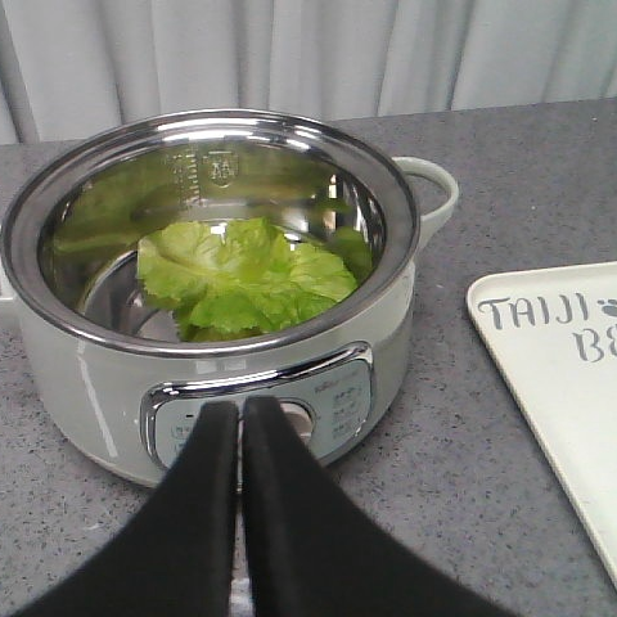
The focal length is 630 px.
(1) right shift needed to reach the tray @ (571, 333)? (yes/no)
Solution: yes
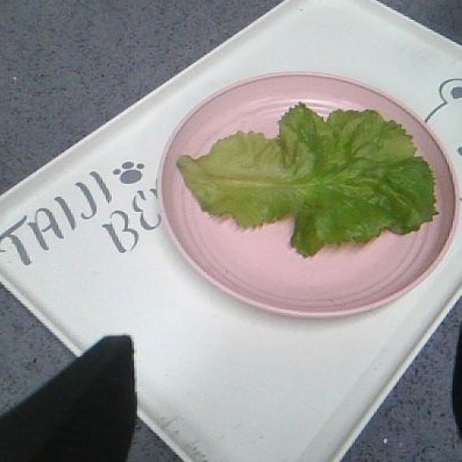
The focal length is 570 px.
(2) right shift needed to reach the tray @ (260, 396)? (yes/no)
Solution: no
